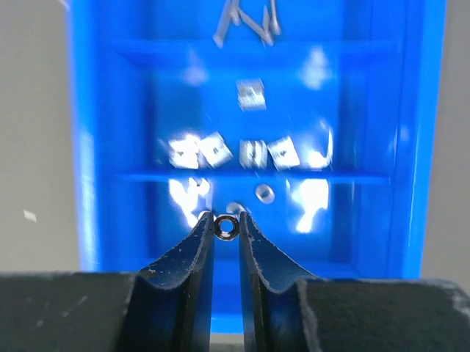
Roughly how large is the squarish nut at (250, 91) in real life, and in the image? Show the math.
True size ~ 2.3 cm
Edge pixels: (249, 80), (252, 109)
Size in the image = sqrt((252 - 249)**2 + (109 - 80)**2) = 29 px
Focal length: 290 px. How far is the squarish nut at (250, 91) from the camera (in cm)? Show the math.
Depth = focal length * true size / size in the image = 290 * 2.3 / 29 = 23.0 cm
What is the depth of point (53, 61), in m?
0.240
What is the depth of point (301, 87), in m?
0.232
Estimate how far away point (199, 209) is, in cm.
24.9
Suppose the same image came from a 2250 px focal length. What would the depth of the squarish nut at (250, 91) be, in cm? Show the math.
Depth = focal length * true size / size in the image = 2250 * 2.3 / 29 = 178.4 cm
